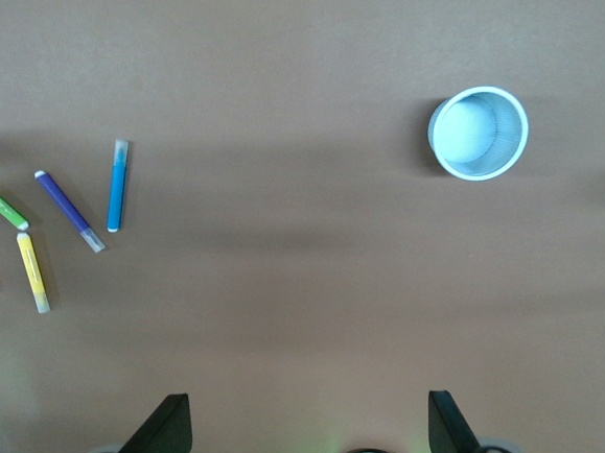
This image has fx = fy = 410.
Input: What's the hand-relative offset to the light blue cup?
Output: right: 18.2 cm, up: 17.0 cm, forward: 33.3 cm
